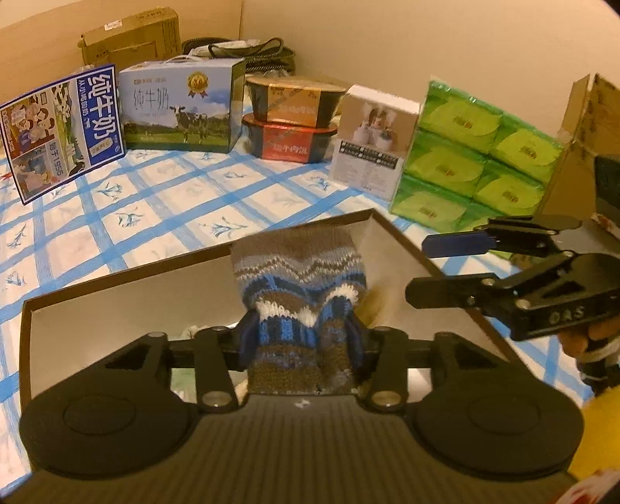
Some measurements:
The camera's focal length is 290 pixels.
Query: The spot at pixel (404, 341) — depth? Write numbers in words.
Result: Nine centimetres.
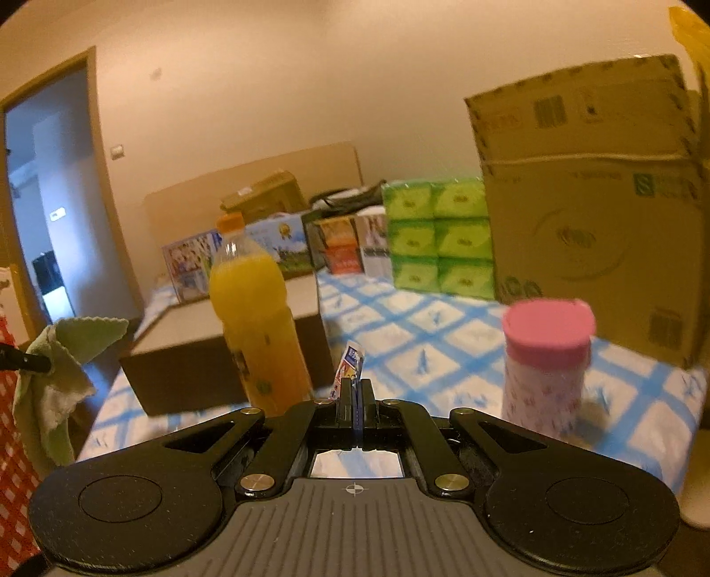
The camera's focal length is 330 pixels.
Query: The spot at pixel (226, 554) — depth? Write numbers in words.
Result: Four centimetres.
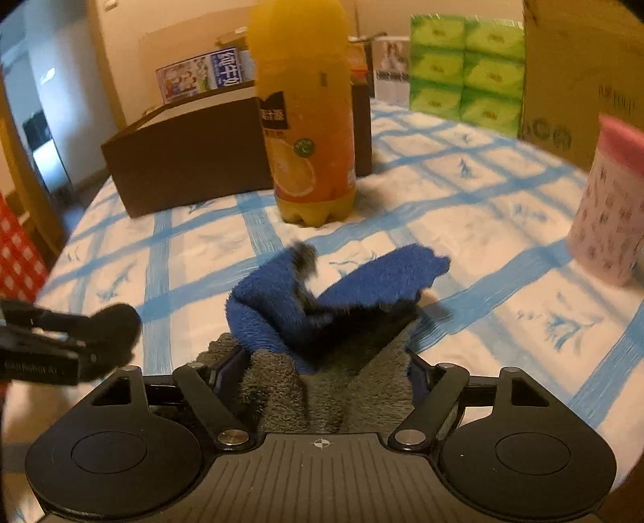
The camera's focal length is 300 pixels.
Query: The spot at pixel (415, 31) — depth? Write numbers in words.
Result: Forty-six centimetres.
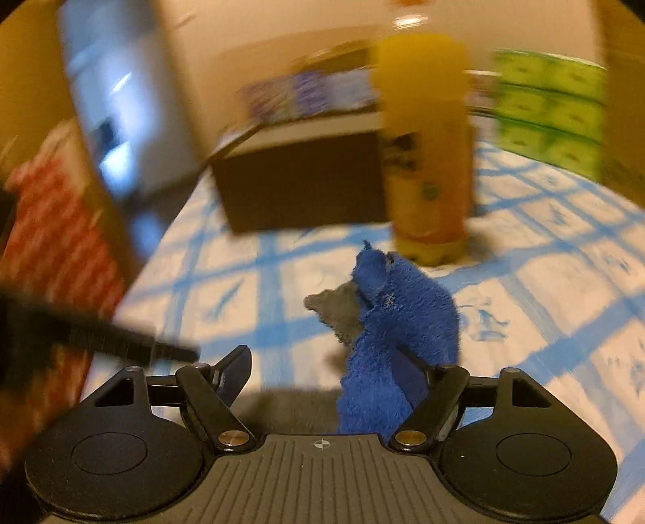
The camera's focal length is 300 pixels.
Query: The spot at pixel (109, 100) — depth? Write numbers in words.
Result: Two hundred eight centimetres.
